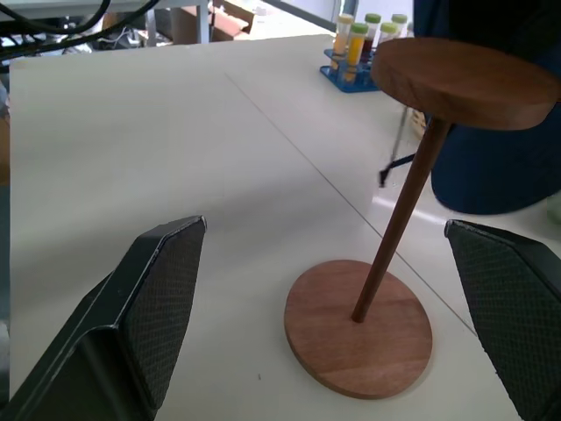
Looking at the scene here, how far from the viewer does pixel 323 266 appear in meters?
0.358

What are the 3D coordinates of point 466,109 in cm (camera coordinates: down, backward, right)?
(-4.5, -14.9, 8.3)

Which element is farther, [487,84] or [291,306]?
[291,306]

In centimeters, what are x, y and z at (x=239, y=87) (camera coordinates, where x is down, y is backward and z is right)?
(-24.5, -68.1, -7.2)

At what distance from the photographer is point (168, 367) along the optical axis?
7.4 cm

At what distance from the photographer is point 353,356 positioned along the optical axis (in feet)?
0.955

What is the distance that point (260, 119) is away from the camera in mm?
595

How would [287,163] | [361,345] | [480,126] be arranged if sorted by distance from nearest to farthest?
[480,126], [361,345], [287,163]

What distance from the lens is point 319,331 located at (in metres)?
0.305

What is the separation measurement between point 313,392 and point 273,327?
2.49 inches

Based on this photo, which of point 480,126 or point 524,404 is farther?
point 480,126

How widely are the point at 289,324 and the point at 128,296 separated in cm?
26.5

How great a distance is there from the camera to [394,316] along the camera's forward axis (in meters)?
0.322

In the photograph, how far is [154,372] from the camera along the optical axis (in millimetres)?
67

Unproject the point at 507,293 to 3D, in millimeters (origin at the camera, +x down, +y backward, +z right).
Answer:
(18, -75, 51)

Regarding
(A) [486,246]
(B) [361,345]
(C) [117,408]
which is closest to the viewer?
(C) [117,408]

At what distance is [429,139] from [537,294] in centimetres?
14.1

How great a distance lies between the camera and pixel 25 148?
0.497 meters

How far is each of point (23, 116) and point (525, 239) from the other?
0.690 metres

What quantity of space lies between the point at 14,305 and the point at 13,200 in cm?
15.9

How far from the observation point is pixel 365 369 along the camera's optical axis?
0.284 meters

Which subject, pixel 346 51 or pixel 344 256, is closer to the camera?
pixel 344 256

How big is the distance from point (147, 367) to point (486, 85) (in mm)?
176
